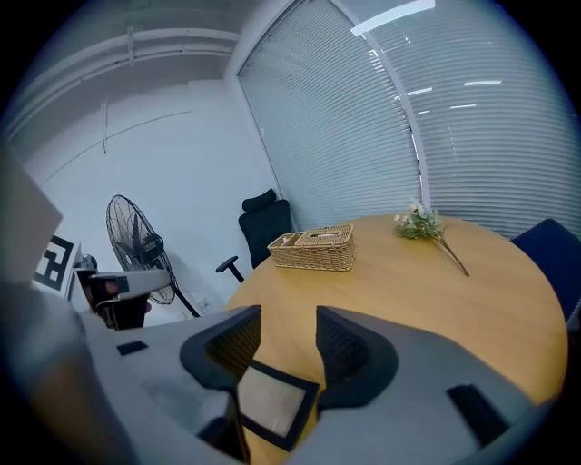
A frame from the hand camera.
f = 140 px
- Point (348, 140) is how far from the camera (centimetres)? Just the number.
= 63.4
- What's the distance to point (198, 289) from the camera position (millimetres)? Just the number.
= 1054
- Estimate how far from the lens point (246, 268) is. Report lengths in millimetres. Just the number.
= 1330
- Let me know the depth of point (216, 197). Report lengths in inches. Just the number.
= 43.9
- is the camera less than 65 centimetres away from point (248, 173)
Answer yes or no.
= no
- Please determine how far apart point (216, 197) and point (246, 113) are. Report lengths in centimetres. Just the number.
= 86.5
